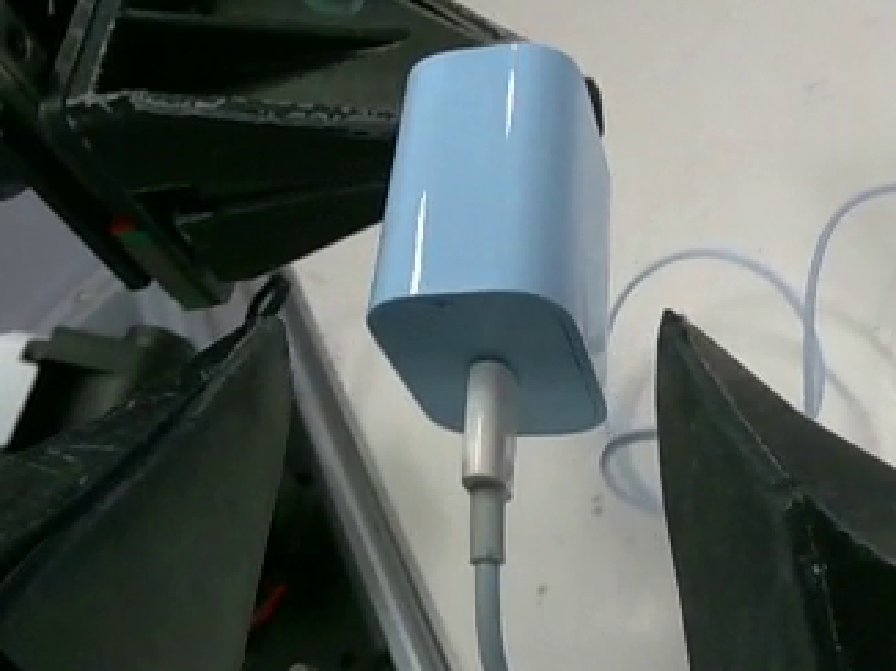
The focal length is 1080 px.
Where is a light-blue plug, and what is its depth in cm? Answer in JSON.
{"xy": [493, 268], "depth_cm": 13.5}
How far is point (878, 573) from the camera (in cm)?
6.6
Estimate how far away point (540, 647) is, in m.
0.424
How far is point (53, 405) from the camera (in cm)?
42.4
